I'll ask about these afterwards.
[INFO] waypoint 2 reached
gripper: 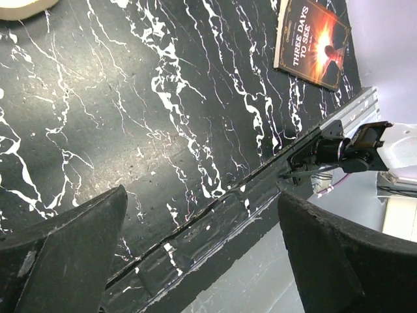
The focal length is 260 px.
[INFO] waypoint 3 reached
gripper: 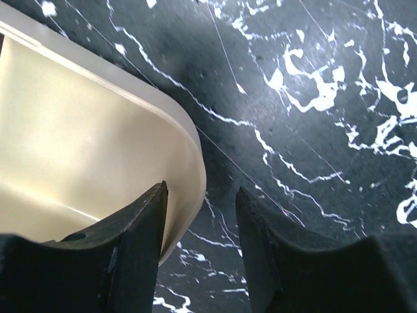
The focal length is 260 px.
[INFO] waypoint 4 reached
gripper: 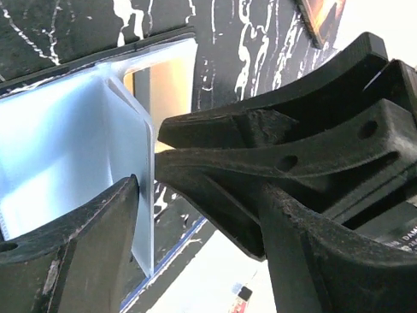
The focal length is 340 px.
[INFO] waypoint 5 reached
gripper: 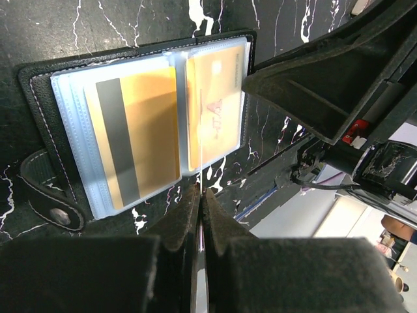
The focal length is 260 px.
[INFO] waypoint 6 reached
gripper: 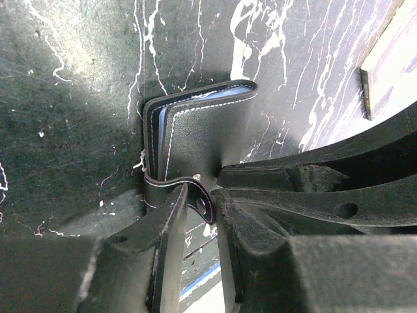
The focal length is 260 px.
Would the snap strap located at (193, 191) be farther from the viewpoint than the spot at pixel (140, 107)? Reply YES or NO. YES
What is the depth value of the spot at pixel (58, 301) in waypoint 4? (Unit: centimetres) 6.8 centimeters
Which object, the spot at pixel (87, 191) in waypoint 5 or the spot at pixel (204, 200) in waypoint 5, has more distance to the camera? The spot at pixel (87, 191) in waypoint 5
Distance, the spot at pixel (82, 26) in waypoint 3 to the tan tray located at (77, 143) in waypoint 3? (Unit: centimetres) 6.2 centimeters
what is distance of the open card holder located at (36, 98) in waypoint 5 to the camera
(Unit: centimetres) 11.9 centimeters
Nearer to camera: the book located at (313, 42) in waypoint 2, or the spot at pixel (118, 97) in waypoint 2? The spot at pixel (118, 97) in waypoint 2
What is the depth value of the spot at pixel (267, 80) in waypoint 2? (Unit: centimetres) 47.2 centimeters
